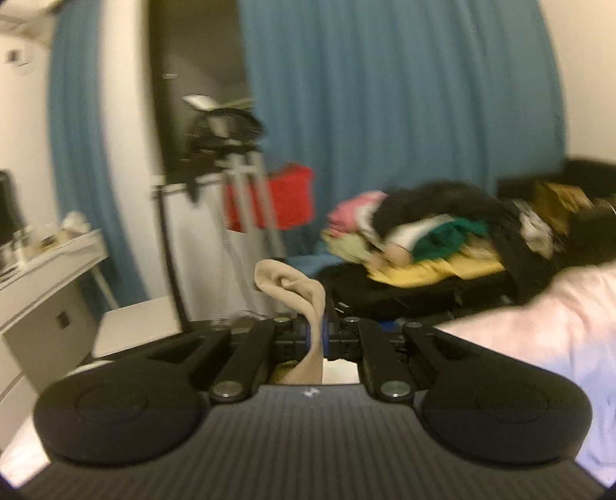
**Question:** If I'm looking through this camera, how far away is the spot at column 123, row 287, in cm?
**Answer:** I'd estimate 149.2 cm.

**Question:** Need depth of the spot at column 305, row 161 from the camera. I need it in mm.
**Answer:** The depth is 1291 mm.

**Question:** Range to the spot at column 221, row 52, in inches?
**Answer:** Approximately 50.7 in.

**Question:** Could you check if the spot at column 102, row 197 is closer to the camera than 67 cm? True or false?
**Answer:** false

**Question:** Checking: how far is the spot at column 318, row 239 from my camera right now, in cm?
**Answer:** 132.7 cm from the camera.

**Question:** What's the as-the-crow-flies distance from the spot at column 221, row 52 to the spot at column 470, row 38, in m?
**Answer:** My estimate is 1.342 m.

